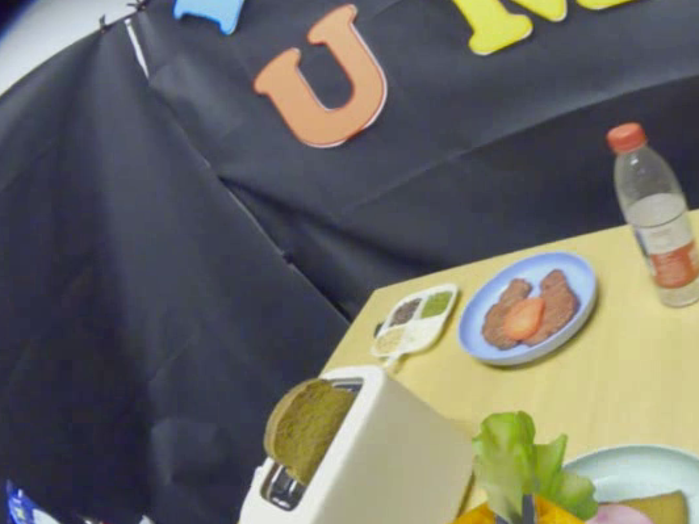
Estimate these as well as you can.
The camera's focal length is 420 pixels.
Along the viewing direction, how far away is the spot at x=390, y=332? 74.2 cm
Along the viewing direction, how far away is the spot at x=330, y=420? 34.2 cm
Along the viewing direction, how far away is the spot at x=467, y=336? 56.7 cm
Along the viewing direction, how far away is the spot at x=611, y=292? 47.1 cm
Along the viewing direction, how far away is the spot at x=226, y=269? 112.3 cm
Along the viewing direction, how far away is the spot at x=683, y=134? 49.9 cm
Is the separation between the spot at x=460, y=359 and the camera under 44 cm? no
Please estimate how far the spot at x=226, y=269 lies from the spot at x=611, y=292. 94.2 cm
